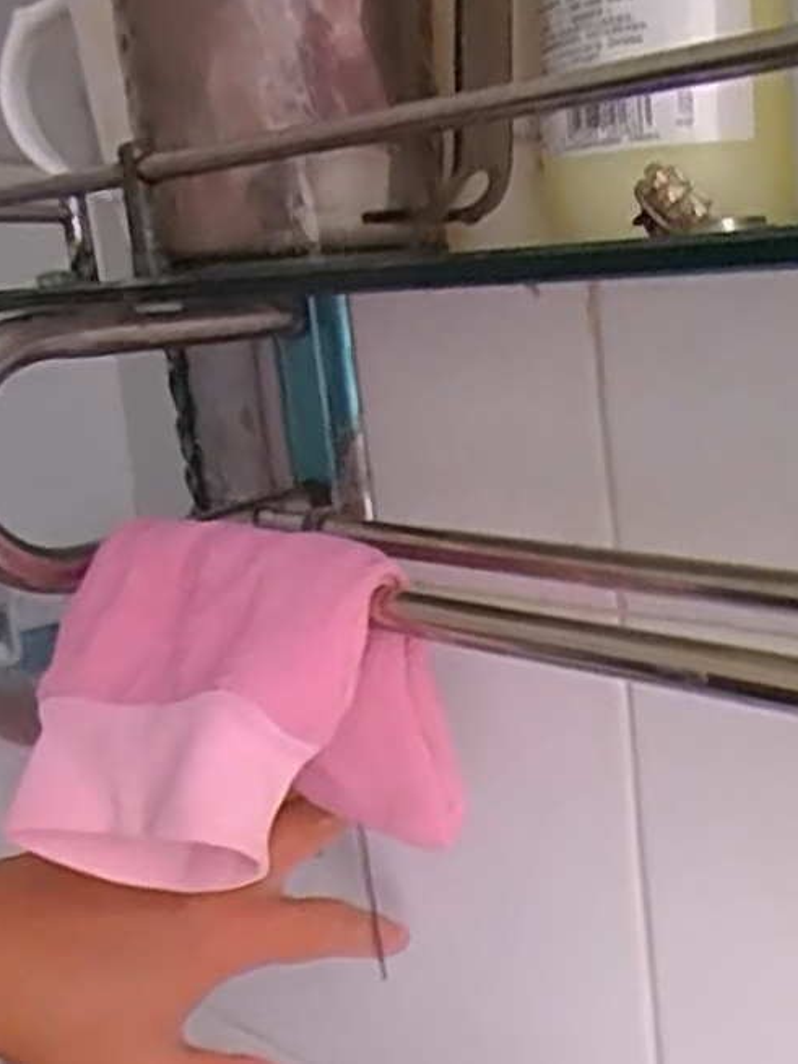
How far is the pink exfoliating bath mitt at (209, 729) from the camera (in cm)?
30.8
